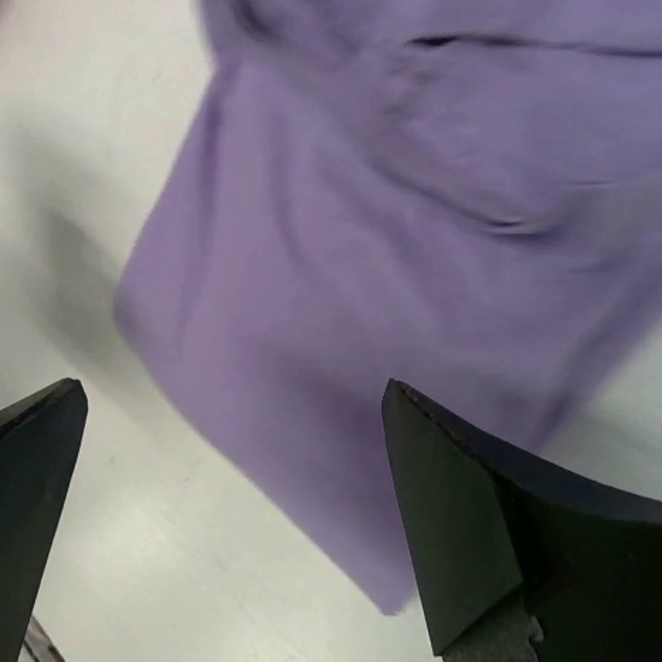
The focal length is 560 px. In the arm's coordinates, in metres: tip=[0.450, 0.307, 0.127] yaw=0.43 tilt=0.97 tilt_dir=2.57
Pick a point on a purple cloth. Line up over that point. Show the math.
Purple cloth: pixel (437, 187)
Going straight down, the gripper lands at: (400, 347)
Offset right in the picture: about 0.014 m
Offset up in the picture: about 0.064 m
Picture right, in the arm's axes = (cos(yaw), sin(yaw)) = (cos(0.43), sin(0.43)) = (0.909, 0.417)
Picture up, in the arm's axes = (-sin(yaw), cos(yaw)) = (-0.417, 0.909)
Move = offset right * picture right + offset up * picture up = 0.014 * (0.909, 0.417) + 0.064 * (-0.417, 0.909) = (-0.014, 0.064) m
New position = tip + move = (0.450, 0.307) + (-0.014, 0.064) = (0.436, 0.371) m
Distance to move = sqrt((-0.014)^2 + 0.064^2) = 0.066 m
Lined up to begin with (within 0.02 m)? 0.066 >= 0.02, so no
